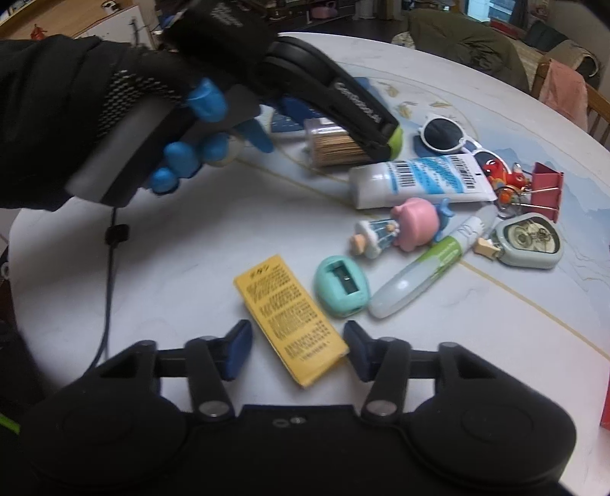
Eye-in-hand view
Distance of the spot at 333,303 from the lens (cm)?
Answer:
About 16.7 centimetres.
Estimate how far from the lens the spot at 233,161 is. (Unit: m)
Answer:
0.269 metres, roughly.
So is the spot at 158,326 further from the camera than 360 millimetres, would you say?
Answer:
no
